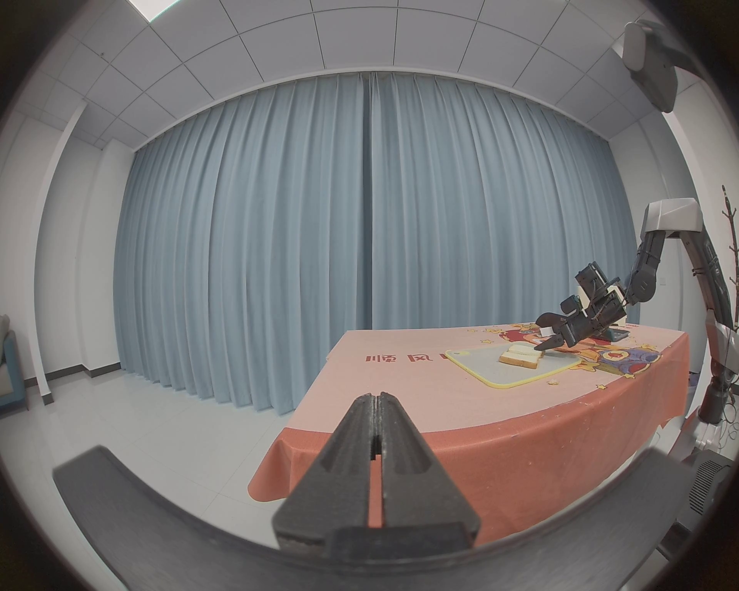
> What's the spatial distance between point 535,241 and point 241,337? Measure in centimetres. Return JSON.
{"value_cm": 223.7}
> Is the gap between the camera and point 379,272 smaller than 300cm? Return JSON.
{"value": true}
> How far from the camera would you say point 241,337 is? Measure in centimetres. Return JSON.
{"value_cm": 123.4}
